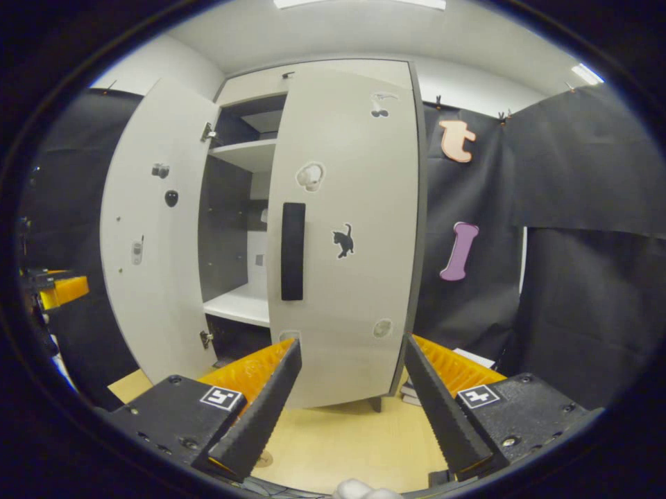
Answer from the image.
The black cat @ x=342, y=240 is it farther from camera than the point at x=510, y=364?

Nope

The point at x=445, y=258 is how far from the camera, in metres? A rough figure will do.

About 0.87 m

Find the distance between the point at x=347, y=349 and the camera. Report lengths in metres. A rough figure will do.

About 0.39 m

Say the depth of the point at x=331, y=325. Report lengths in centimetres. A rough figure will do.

About 38 cm

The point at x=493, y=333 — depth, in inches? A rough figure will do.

About 33 in

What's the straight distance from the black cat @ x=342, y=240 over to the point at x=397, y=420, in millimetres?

About 605 mm

